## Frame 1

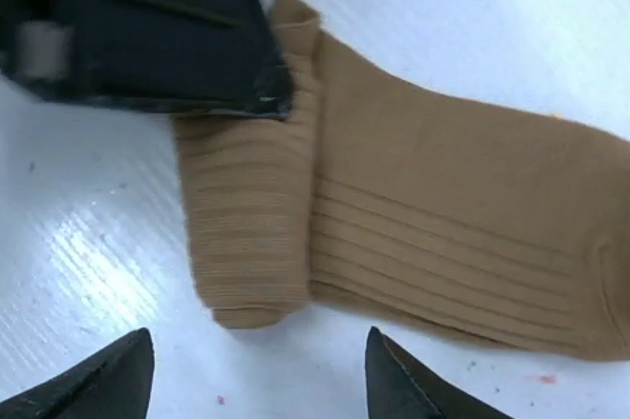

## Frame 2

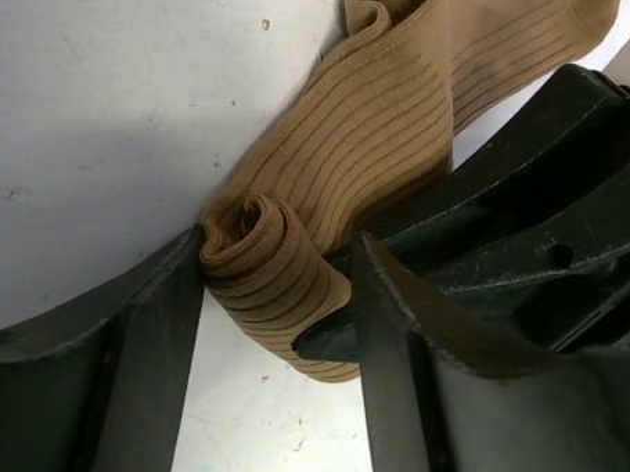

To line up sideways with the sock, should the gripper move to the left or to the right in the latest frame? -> right
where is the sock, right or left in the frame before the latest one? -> right
